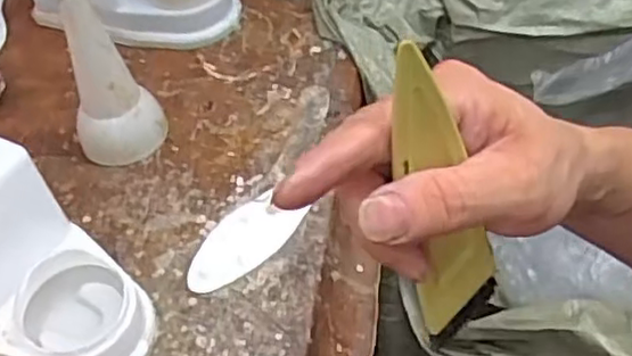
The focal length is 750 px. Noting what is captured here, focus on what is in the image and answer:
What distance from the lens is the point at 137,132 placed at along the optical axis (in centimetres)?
58.3

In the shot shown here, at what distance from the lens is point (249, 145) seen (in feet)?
1.943

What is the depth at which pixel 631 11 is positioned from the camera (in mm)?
662

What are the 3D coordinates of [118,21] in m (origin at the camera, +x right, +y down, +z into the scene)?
(-0.181, -0.145, 0.684)

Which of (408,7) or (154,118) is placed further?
(408,7)

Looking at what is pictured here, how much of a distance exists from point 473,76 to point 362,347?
1.071ft

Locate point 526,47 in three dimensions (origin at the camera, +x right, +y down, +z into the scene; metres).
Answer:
(0.198, -0.124, 0.700)

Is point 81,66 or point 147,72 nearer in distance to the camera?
point 81,66

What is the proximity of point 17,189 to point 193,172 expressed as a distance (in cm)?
15.1

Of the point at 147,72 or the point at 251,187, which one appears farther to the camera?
the point at 147,72

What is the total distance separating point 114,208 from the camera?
563 mm

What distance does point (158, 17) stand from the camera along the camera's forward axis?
0.671 m

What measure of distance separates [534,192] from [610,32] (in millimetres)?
480

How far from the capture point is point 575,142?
0.955 feet

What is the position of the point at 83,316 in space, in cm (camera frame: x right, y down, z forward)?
(-14.8, 8.8, 48.0)

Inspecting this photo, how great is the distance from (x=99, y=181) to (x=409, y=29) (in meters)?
0.322

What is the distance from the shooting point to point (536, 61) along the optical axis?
0.717 metres

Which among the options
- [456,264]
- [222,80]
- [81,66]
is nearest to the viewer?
[456,264]

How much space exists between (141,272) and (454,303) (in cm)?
28.3

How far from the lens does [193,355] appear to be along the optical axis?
0.481m

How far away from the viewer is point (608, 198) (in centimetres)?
32.8

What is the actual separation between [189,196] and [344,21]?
211mm

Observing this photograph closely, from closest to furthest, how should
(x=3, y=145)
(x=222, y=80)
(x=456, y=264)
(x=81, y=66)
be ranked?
(x=456, y=264), (x=3, y=145), (x=81, y=66), (x=222, y=80)
